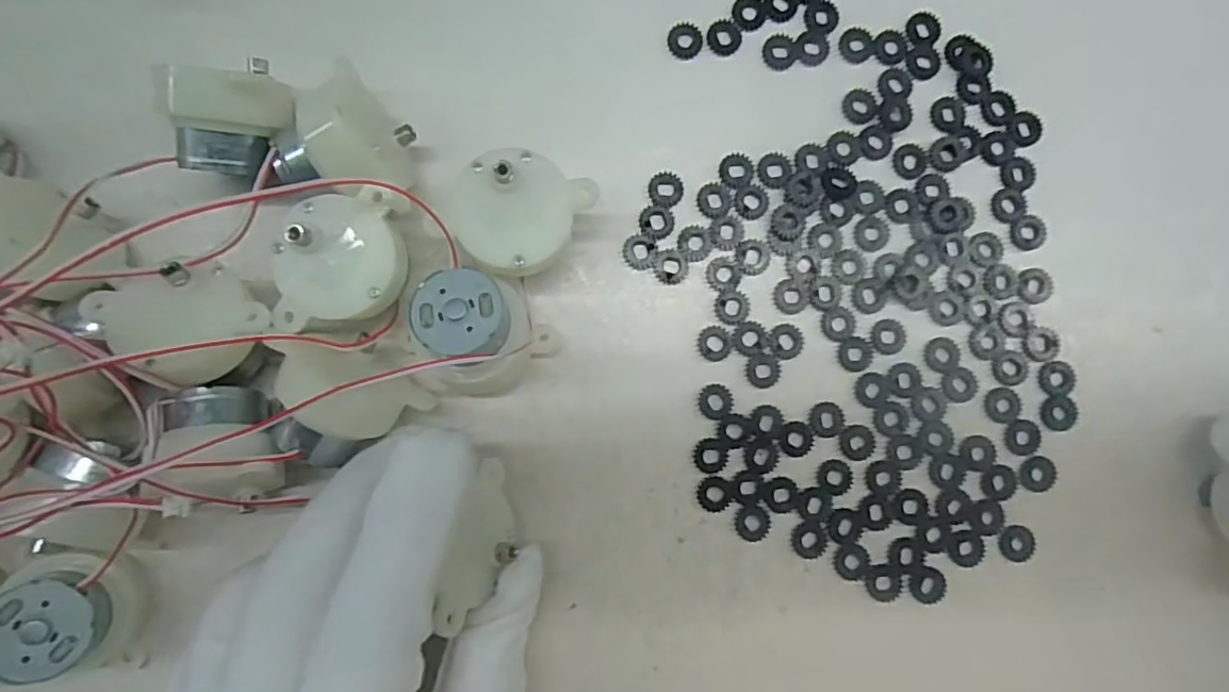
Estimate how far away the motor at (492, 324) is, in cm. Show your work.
Edges: (407, 335), (559, 335)
Physical size ≈ 4.2 cm
Size in pixels = 559 − 407 = 152 px
Focal length ≈ 640 px
Depth = focal length × physical size ÷ size in pixels = 640 × 4.2 ÷ 152 = 17.7 cm
